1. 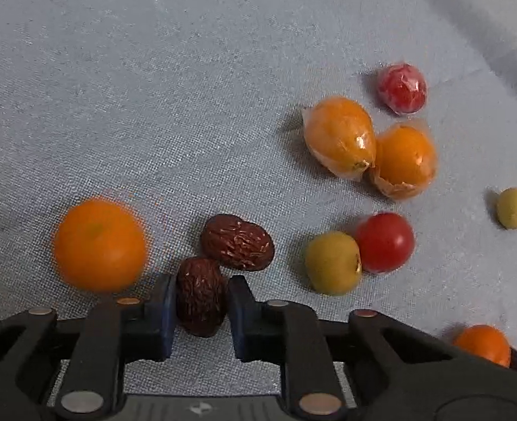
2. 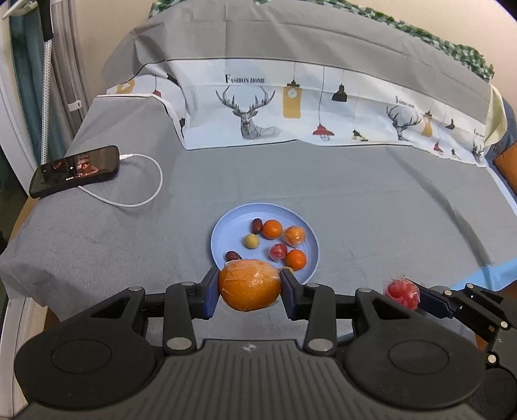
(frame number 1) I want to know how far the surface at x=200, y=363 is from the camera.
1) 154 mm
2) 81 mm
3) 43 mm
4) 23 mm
1)
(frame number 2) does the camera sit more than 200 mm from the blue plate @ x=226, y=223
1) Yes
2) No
1)
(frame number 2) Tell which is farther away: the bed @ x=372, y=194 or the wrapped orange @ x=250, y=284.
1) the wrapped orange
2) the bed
2)
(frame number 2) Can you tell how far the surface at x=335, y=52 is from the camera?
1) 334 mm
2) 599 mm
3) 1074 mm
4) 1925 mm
2)
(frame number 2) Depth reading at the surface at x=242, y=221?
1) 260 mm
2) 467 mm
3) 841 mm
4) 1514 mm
2)
